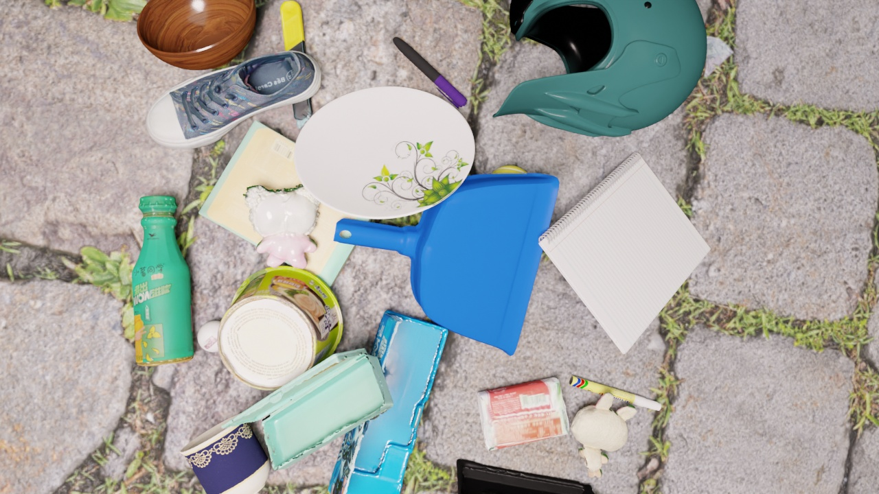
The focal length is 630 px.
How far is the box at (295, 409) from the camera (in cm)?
72.6
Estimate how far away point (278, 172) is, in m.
0.803
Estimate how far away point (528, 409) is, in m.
0.830
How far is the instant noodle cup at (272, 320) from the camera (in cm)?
77.2
